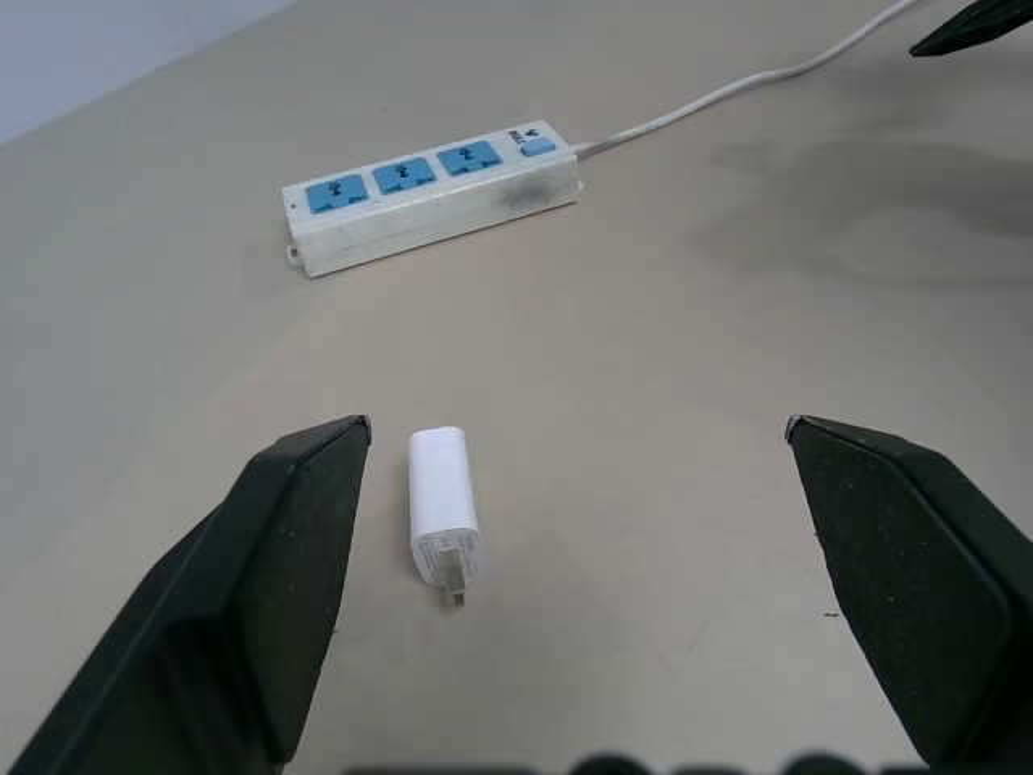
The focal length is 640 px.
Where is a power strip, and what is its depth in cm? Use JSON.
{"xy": [384, 209], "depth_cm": 36.0}
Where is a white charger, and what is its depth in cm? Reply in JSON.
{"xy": [443, 512], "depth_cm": 22.6}
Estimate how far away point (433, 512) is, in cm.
22.6
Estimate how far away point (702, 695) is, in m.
0.209
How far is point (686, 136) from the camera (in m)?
0.443
